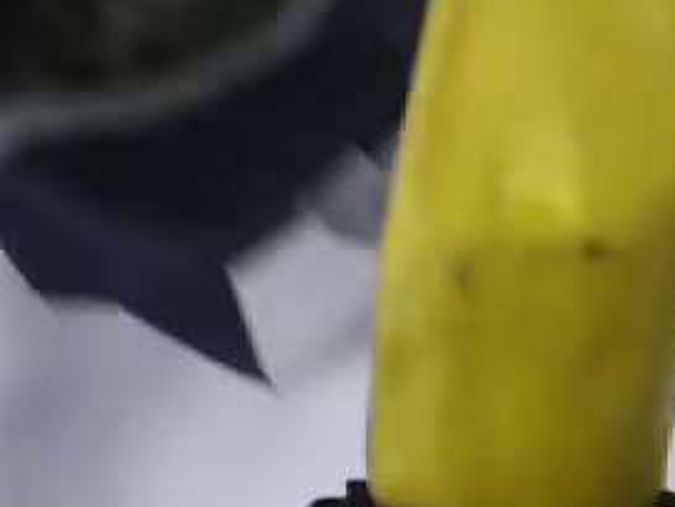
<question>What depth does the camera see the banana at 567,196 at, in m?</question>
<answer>0.101 meters.</answer>
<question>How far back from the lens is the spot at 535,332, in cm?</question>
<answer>10.2 centimeters.</answer>
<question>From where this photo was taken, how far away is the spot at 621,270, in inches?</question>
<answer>4.0 inches.</answer>
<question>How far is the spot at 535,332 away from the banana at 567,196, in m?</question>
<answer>0.012 meters.</answer>
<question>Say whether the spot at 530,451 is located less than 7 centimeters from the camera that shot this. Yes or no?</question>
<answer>No.</answer>
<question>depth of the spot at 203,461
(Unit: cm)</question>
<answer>43.7 centimeters.</answer>
